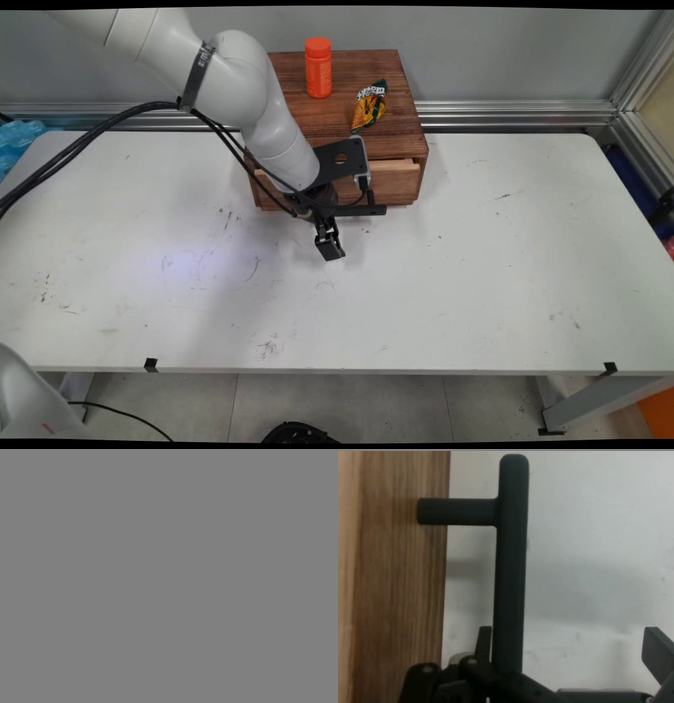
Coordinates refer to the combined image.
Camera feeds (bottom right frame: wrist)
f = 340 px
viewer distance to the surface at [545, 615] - 23.6 cm
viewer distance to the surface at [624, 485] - 23.2 cm
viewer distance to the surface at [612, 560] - 23.2 cm
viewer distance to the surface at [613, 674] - 22.9 cm
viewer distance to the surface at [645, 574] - 22.9 cm
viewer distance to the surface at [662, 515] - 22.9 cm
